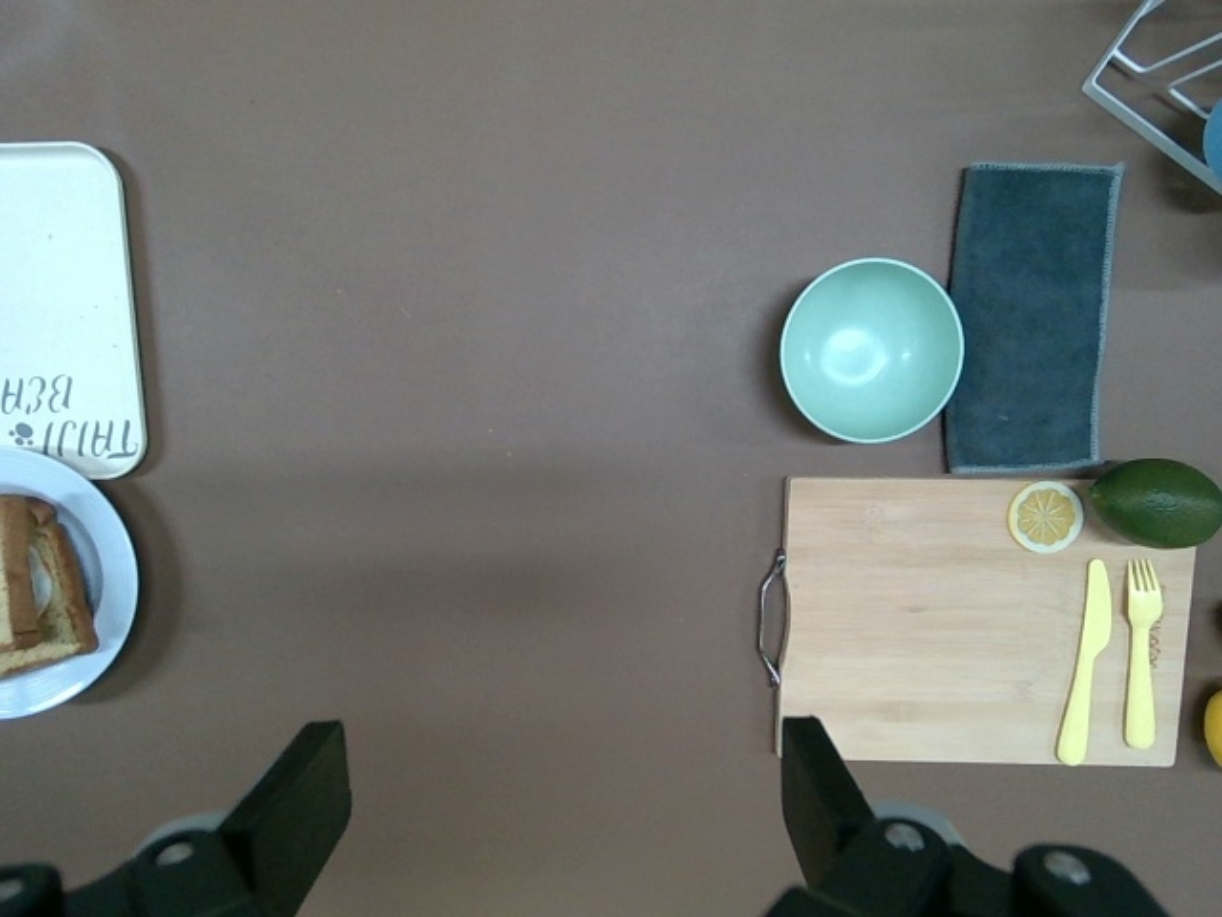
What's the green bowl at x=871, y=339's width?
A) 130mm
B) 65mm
A
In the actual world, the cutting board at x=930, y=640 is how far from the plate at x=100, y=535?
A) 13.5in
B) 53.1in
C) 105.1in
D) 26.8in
D
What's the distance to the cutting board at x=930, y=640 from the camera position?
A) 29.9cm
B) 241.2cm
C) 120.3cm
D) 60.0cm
D
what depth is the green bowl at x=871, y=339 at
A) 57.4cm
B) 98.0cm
A
